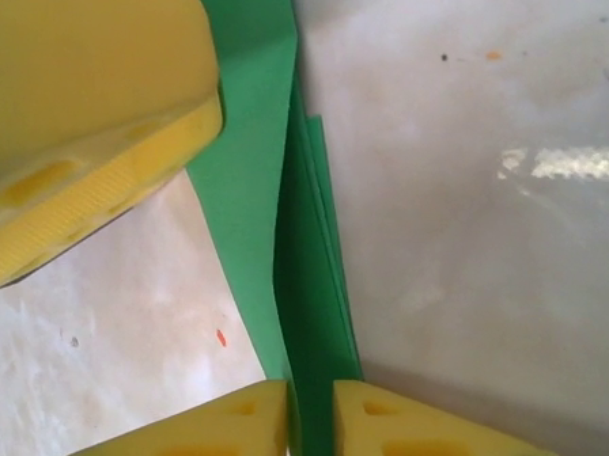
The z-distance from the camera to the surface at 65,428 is 18.8 cm.
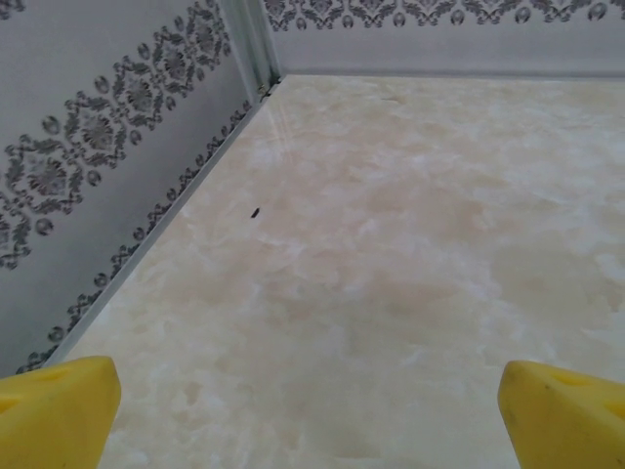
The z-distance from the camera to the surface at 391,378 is 21.9 cm.
